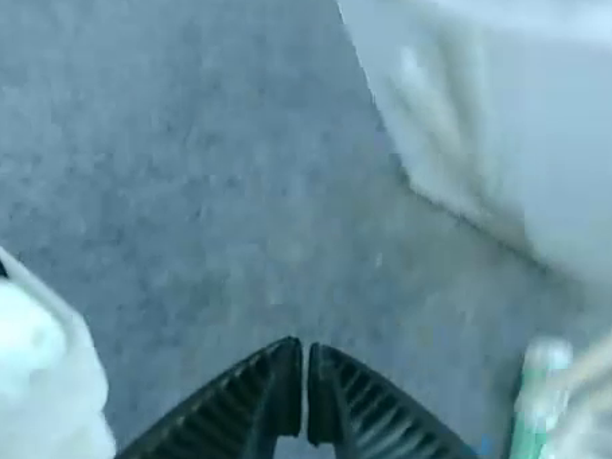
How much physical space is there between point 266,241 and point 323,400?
0.565 ft

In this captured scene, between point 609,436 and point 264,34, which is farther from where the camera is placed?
point 264,34

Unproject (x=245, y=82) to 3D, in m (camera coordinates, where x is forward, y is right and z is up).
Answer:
(0.372, -0.036, 0.089)

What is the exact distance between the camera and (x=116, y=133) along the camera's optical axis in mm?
323

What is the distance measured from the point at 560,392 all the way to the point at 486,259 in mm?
83

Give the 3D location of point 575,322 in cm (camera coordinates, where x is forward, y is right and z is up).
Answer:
(28.1, 12.8, -4.4)

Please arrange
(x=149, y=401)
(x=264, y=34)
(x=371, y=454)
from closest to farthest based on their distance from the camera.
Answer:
(x=371, y=454) < (x=149, y=401) < (x=264, y=34)

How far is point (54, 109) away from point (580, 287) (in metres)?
0.285

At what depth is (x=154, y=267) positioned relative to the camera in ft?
0.882

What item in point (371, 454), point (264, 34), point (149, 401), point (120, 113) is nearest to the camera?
point (371, 454)

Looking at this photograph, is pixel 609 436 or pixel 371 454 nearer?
pixel 371 454

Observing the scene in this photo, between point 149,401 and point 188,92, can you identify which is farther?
point 188,92

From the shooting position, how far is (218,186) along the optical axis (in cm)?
30.8

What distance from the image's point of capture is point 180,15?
16.27 inches

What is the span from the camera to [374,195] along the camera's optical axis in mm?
320

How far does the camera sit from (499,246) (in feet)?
1.012

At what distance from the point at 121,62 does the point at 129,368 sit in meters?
0.203

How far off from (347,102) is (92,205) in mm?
165

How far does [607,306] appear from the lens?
0.954ft

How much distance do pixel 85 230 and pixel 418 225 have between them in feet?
0.524

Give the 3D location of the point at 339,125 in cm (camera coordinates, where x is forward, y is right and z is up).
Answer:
(35.8, 2.0, 6.1)

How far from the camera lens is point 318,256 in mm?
286

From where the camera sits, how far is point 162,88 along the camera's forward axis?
355 mm
